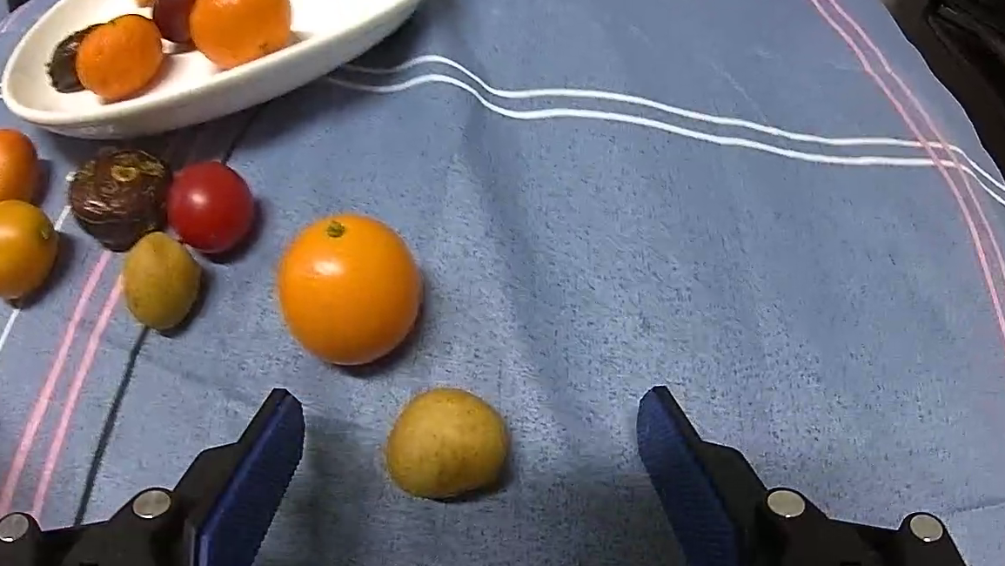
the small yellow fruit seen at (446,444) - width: 2.8 centimeters
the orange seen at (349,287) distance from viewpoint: 12.1 centimeters
